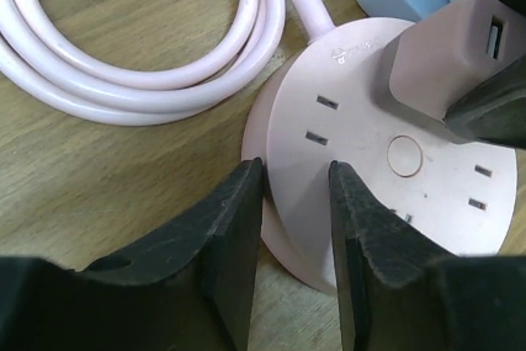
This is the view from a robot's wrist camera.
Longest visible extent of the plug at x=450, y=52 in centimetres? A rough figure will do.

4cm

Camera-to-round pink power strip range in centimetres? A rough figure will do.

16cm

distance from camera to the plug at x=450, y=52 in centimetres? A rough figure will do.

13cm

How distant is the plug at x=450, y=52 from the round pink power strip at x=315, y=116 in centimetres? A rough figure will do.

5cm

